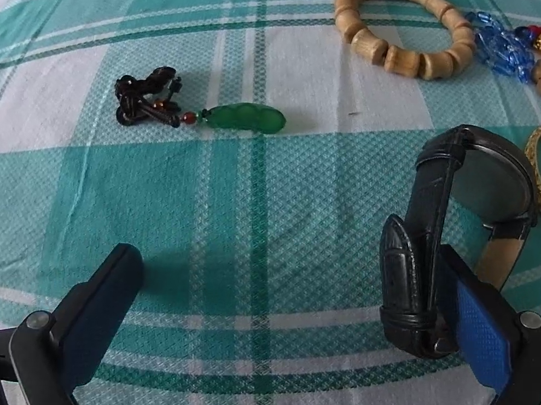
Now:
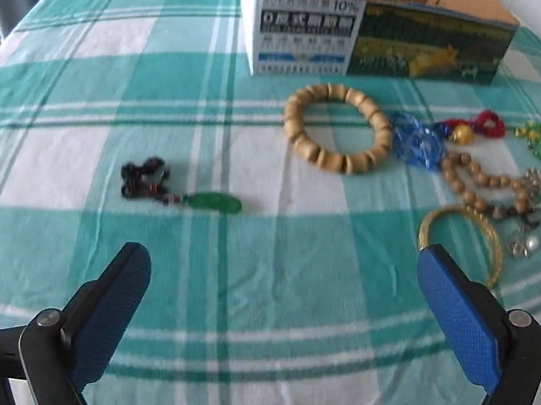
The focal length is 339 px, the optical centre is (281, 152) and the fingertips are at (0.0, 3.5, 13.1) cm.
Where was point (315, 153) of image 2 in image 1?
[382, 51]
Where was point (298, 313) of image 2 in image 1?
[376, 279]
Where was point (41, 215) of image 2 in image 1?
[19, 160]
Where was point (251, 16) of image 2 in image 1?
out of view
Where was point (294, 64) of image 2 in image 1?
out of view
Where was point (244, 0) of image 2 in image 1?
out of view
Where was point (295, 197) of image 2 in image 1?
[360, 108]
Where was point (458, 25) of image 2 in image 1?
out of view
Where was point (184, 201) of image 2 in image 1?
[202, 120]
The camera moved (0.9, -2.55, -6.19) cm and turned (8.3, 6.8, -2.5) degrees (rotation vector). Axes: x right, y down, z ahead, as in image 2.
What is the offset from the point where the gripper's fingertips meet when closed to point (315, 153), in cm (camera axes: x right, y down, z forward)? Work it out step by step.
Match in image 1: (382, 51)
Lens distortion: too large to triangulate
Estimated depth ≈ 22.6 cm
Right of the camera = (x − centre x) × depth ÷ focal length = (315 − 281) × 22.6 ÷ 339 = 2.3 cm
Down from the camera = (y − centre y) × depth ÷ focal length = (153 − 152) × 22.6 ÷ 339 = 0.1 cm
Offset = (right, down, depth) − fingertips = (2.3, 0.1, 22.6) − (0.0, 3.5, 13.1) = (2.3, -3.4, 9.5) cm
Between the fingers? no
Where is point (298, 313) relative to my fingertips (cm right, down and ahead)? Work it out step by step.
Match in image 1: (376, 279)
Lens distortion: too large to triangulate
Estimated depth ≈ 16.5 cm
Right of the camera ≈ 0.9 cm
Down from the camera ≈ 8.6 cm
Offset = (right, down, depth) − fingertips = (0.9, 8.6, 16.5) − (0.0, 3.5, 13.1) = (0.9, 5.1, 3.4) cm
Between the fingers? no
